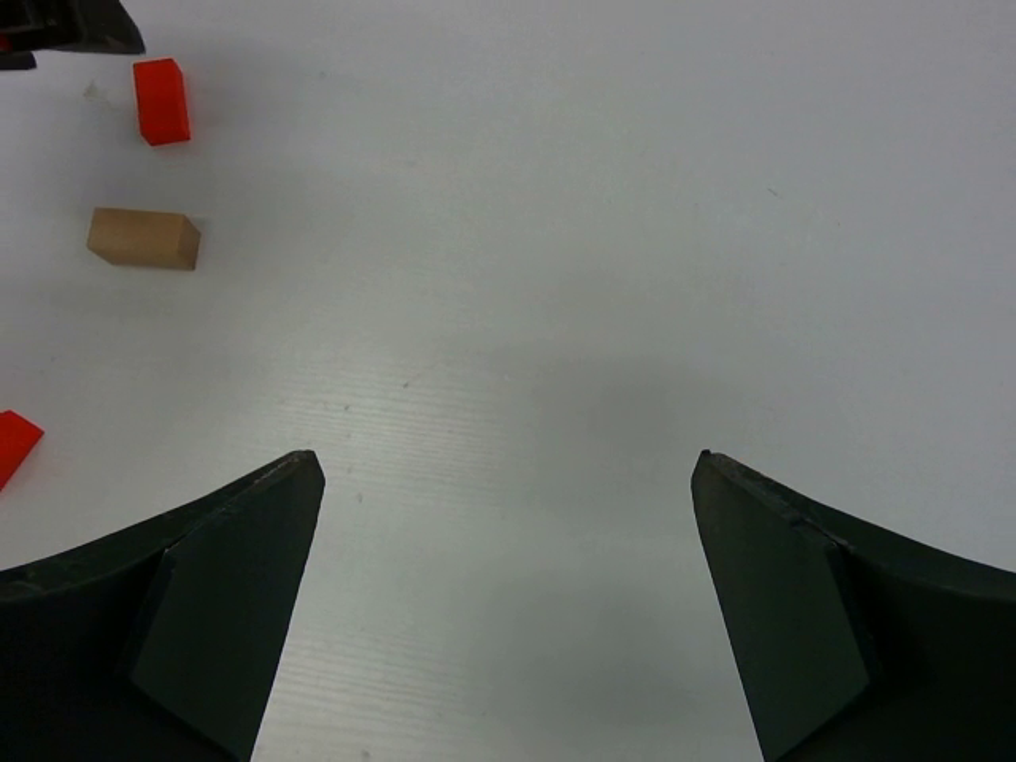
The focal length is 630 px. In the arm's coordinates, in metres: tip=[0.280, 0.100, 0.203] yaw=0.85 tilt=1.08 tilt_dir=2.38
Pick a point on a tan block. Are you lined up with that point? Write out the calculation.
Tan block: pixel (129, 237)
Going straight down, the gripper lands at: (481, 497)
Offset right in the picture ≈ -0.198 m
Offset up in the picture ≈ 0.140 m
Picture right, in the arm's axes = (cos(yaw), sin(yaw)) = (cos(0.85), sin(0.85)) = (0.660, 0.751)
Picture up, in the arm's axes = (-sin(yaw), cos(yaw)) = (-0.751, 0.660)
Move = offset right × picture right + offset up × picture up = -0.198 × (0.660, 0.751) + 0.140 × (-0.751, 0.660) = (-0.236, -0.056) m
Goal = tip + move = (0.280, 0.100) + (-0.236, -0.056) = (0.044, 0.044) m
Distance to move = √((-0.236)² + (-0.056)²) = 0.243 m
Lined up (within 0.02 m)? 0.243 ≥ 0.02, so no
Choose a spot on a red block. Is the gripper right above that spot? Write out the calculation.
Red block: pixel (164, 123)
Going straight down, the gripper lands at: (481, 497)
Offset right in the picture ≈ -0.194 m
Offset up in the picture ≈ 0.221 m
Picture right, in the arm's axes = (cos(yaw), sin(yaw)) = (cos(0.85), sin(0.85)) = (0.660, 0.751)
Picture up, in the arm's axes = (-sin(yaw), cos(yaw)) = (-0.751, 0.660)
Move = offset right × picture right + offset up × picture up = -0.194 × (0.660, 0.751) + 0.221 × (-0.751, 0.660) = (-0.294, 0.000) m
Goal = tip + move = (0.280, 0.100) + (-0.294, 0.000) = (-0.014, 0.100) m
Distance to move = √((-0.294)² + 0.000²) = 0.294 m
Lined up (within 0.02 m)? 0.294 ≥ 0.02, so no
